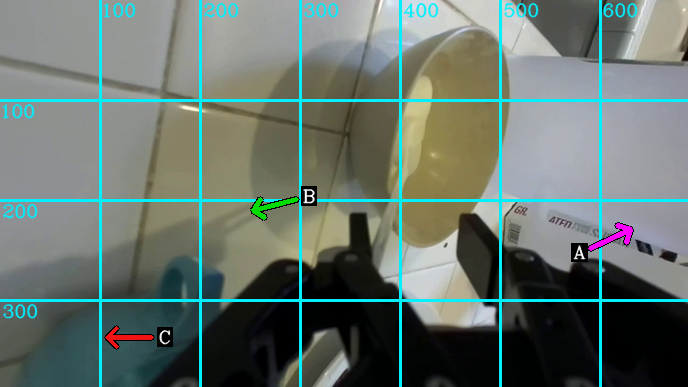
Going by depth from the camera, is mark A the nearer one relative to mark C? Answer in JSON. {"estimate": false}
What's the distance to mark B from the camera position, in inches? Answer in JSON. {"estimate_in": 8.3}
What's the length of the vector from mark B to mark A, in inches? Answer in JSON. {"estimate_in": 9.3}
